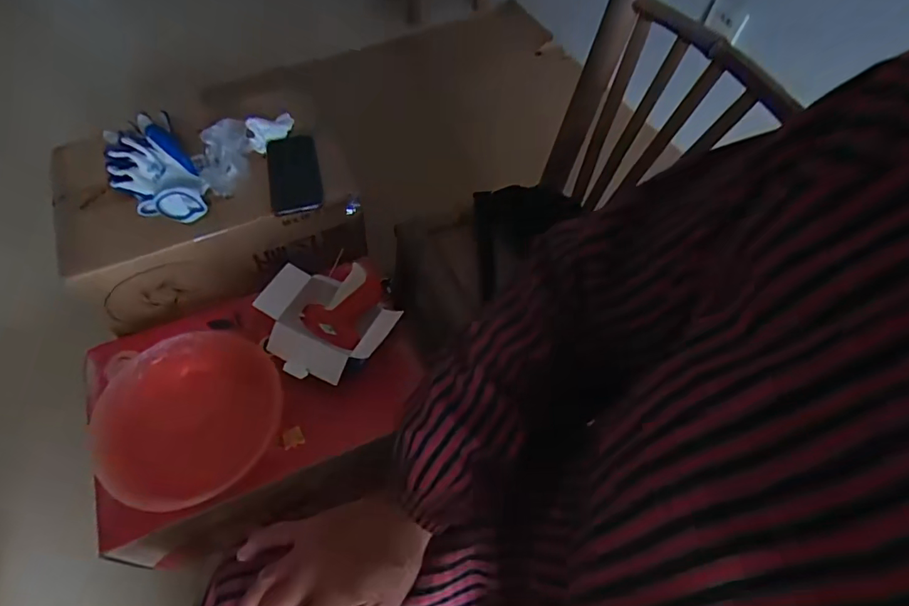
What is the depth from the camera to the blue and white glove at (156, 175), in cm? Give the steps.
Edge pixels: (137, 115), (198, 219)
Real span across the view ≈ 17.9 cm
Span in the image = √((198 − 137)² + (219 − 115)²) = 121 px
Focal length ≈ 500 px
Distance = focal length × real span ÷ span in the image = 500 × 17.9 ÷ 121 = 74.0 cm
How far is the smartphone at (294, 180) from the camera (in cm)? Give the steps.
Edge pixels: (294, 134), (294, 213)
Real span across the view ≈ 13.5 cm
Span in the image = 213 − 134 = 79 px
Distance = focal length × real span ÷ span in the image = 500 × 13.5 ÷ 79 = 85.4 cm
